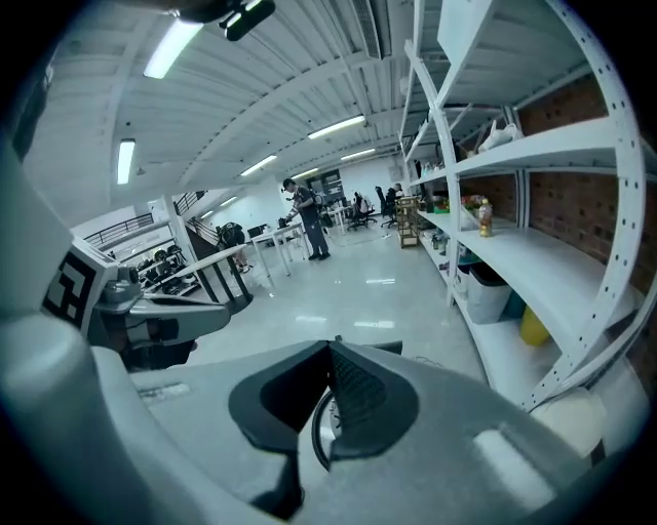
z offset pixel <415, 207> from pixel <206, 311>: 2.1 m
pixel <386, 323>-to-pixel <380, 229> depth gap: 2.9 m
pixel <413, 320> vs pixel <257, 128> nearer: Pixel <413, 320>
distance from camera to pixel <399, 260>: 2.0 m
